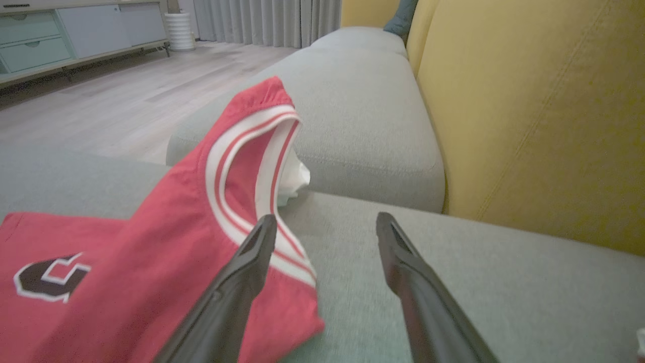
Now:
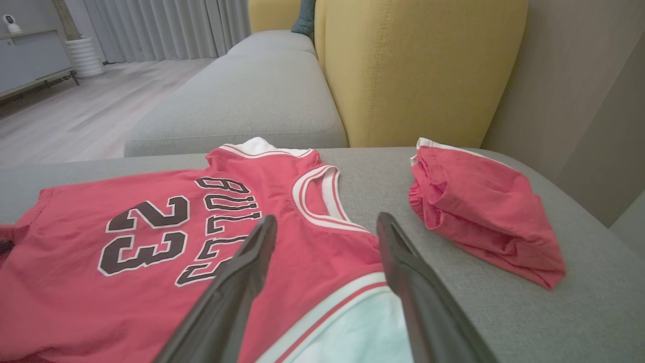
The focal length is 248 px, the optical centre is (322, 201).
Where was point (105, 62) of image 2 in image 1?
[197, 39]
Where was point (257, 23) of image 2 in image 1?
[347, 18]
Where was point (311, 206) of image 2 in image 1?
out of view
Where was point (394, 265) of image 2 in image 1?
on the gripper
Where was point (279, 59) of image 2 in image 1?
[368, 60]
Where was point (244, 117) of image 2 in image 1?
[314, 132]
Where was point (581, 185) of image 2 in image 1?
out of view
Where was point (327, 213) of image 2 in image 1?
out of view
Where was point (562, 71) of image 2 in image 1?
out of view
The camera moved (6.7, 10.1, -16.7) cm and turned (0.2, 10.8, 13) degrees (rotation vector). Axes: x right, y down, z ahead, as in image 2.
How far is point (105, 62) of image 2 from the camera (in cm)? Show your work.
In image 1: (197, 39)
Lens distortion: too large to triangulate
Depth ~ 313.2 cm
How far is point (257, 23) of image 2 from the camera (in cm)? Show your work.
In image 1: (347, 18)
Lens distortion: small
Corrected for the turn = (347, 18) rotated by (-0.2, -10.8, -13) degrees = (258, 21)
Shift in y = 21 - 23 = -2 px, too small to triangulate
Depth ~ 235.0 cm
